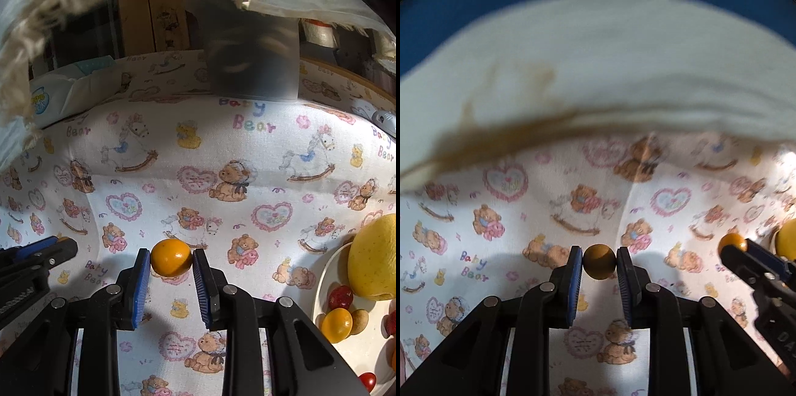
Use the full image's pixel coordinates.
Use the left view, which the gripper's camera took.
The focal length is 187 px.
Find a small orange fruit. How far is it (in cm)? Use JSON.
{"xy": [171, 257], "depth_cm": 11.4}
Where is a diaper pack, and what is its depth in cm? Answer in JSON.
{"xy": [70, 88], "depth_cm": 11.2}
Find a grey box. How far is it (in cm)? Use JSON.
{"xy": [253, 64], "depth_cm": 9.0}
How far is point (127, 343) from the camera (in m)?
0.119
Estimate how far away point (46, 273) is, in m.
0.098
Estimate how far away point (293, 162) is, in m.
0.106
